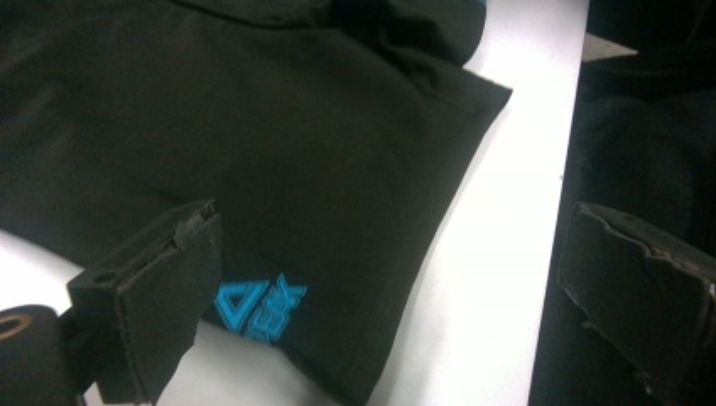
**From where this photo was taken, how far away is point column 407, row 225?**
~18 centimeters

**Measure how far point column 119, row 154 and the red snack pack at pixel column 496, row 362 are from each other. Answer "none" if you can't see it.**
none

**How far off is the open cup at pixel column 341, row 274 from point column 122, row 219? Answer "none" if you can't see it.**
none

**Depth check: which is nearer the camera, point column 681, row 65 or point column 328, row 312?**
point column 328, row 312

